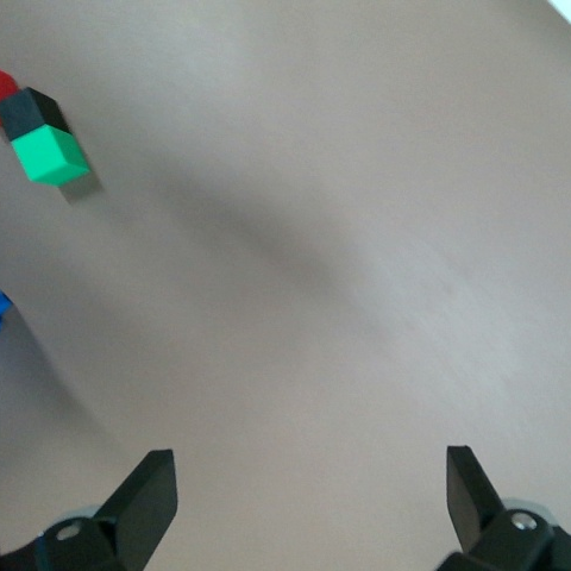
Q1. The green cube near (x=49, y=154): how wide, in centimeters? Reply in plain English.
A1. The green cube near (x=49, y=154) measures 4.7 centimeters across.

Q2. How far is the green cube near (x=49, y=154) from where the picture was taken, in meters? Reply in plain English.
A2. The estimated depth of the green cube near (x=49, y=154) from the camera is 0.368 meters.

